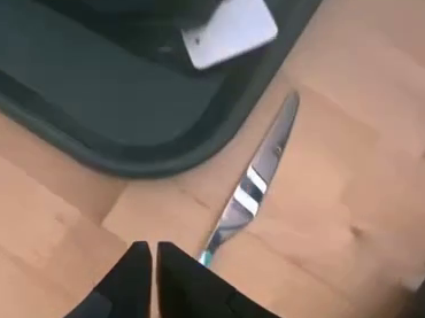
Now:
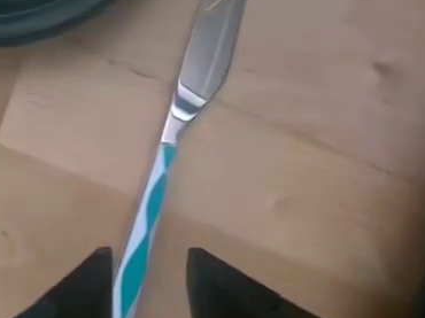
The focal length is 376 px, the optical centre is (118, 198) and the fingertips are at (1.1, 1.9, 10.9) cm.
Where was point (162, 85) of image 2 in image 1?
[212, 213]
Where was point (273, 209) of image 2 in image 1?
[270, 305]
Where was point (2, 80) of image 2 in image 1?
[114, 190]
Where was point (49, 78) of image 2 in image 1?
[143, 194]
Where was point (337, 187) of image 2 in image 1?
[314, 302]
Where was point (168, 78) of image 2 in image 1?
[217, 209]
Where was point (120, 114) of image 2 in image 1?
[182, 225]
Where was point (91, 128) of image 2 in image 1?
[162, 229]
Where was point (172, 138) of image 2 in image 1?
[212, 247]
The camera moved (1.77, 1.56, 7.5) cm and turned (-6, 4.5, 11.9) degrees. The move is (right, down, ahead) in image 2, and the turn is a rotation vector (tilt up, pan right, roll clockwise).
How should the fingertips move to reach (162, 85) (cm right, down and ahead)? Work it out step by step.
Same point in image 1: (212, 213)
Lens distortion: small
Without the rotation = (212, 213) rotated by (6, -4.5, -11.9) degrees = (179, 157)
Disparity in y = 157 - 85 = 72 px
Pixels from centre = 157 - 198 = -41 px
Depth = (focal length * move down - pixels from centre * move ahead) / disparity = (376 * 1.56 - (-41) * 7.5) / 72 = (586.56 - (-307.5)) / 72 = 894.06 / 72 = 12.4 cm
Right of the camera = (x - centre x) * depth / focal length = (162 - 118) * 12.4 / 376 = 1.5 cm
Down from the camera = (y - centre y) * depth / focal length = (85 - 198) * 12.4 / 376 = -3.7 cm
From the fingertips = (right, down, depth) - fingertips = (1.5, -3.7, 12.4) - (1.1, 1.9, 10.9) = (0.4, -5.6, 1.5) cm
Would closing now pinch that exact spot? no
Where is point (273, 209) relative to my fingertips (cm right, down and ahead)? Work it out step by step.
Same point in image 1: (270, 305)
Lens distortion: small
Without the rotation = (270, 305) rotated by (6, -4.5, -11.9) degrees = (248, 233)
Disparity in x = 248 - 273 = -25 px
Pixels from centre = 248 - 118 = 130 px
Depth = (focal length * move right - pixels from centre * move ahead) / disparity = (376 * 1.77 - 130 * 7.5) / (-25) = (665.52 - 975) / (-25) = -309.48 / (-25) = 12.4 cm
Right of the camera = (x - centre x) * depth / focal length = (273 - 118) * 12.4 / 376 = 5.1 cm
Down from the camera = (y - centre y) * depth / focal length = (209 - 198) * 12.4 / 376 = 0.4 cm
From the fingertips = (right, down, depth) - fingertips = (5.1, 0.4, 12.4) - (1.1, 1.9, 10.9) = (4.0, -1.5, 1.5) cm
Would closing now pinch that exact spot? no
